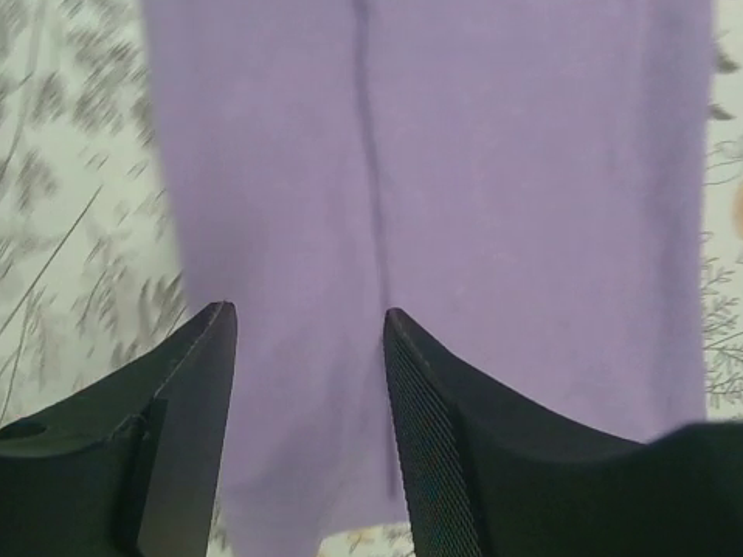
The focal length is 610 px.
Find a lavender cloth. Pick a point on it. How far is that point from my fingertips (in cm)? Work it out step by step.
Where the fingertips would meet: pixel (304, 319), depth ~ 14.9 cm
Lavender cloth: pixel (431, 78), depth ~ 22.9 cm
Ahead = object depth - fingertip depth = 22.9 - 14.9 = 8.0 cm
Right of the fingertips ~ 4.7 cm
Down from the fingertips ~ -8.1 cm
Distance = sqrt(ahead**2 + right**2 + down**2) = sqrt(8.0**2 + 4.7**2 + (-8.1)**2) = 12.3 cm
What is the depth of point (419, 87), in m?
0.230
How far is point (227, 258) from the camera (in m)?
0.239
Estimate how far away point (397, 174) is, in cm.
23.7
